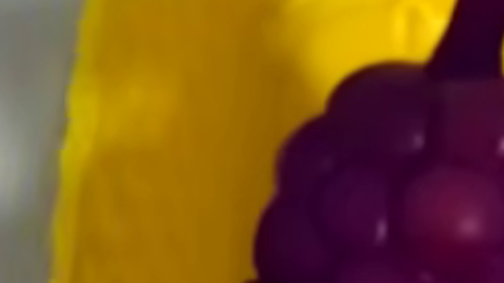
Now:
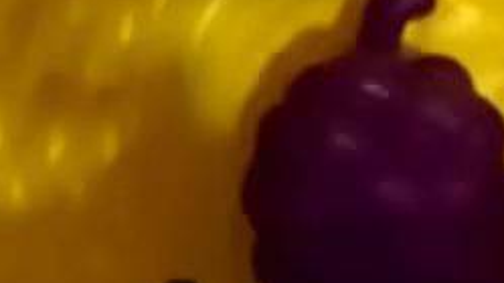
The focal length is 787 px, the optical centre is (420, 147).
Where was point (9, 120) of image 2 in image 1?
[142, 83]
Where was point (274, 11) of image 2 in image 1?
[306, 26]
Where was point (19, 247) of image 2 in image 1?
[145, 169]
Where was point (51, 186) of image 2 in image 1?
[163, 135]
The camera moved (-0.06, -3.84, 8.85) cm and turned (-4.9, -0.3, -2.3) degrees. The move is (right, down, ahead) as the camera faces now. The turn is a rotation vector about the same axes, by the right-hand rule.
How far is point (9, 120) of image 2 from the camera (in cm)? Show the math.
Match in image 1: (142, 83)
Lens distortion: too large to triangulate
Estimated depth ≈ 14.5 cm
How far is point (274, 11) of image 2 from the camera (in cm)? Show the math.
Match in image 1: (306, 26)
Lens distortion: small
Without the rotation = (306, 26) rotated by (4.9, 0.3, 2.3) degrees = (315, -48)
Parallax in y = -48 − 11 = -59 px
Pixels from centre = -48 − 147 = -195 px
Depth = (focal length × move down − pixels from centre × move ahead) / parallax = (787 × (-3.84) − (-195) × 8.85) / (-59) = (-3022.08 − (-1725.75)) / (-59) = -1296.33 / (-59) = 22.0 cm
